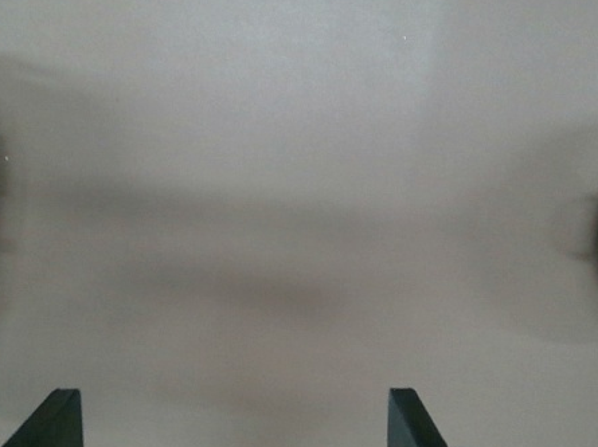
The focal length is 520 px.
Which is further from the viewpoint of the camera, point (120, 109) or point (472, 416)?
point (472, 416)

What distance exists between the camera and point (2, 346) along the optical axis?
586mm

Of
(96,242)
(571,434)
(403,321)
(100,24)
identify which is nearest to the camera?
(100,24)

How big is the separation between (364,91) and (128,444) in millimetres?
493

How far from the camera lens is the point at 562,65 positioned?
0.548 m

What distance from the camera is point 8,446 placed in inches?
4.58

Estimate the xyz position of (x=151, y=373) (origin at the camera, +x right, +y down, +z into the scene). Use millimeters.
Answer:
(-172, 175, 602)

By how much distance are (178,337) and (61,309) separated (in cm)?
13.7

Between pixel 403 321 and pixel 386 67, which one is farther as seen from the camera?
pixel 403 321

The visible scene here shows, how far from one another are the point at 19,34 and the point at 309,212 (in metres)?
0.356

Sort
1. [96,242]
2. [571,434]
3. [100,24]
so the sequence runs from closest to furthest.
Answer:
[100,24] → [96,242] → [571,434]

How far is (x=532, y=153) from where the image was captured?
568mm

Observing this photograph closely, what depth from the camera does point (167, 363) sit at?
1.969 feet

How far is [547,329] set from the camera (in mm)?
614

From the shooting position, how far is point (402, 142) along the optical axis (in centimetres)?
55.8

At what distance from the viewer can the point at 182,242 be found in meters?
0.570

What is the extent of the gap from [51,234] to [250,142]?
0.795ft

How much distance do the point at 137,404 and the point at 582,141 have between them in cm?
57.9

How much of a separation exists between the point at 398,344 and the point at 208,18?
1.357ft

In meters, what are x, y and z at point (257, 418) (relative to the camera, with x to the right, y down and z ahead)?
(-0.050, 0.230, 0.621)

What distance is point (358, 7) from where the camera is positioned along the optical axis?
0.524 m

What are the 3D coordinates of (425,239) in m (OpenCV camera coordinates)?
(0.138, 0.017, 0.583)

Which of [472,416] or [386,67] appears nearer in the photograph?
[386,67]
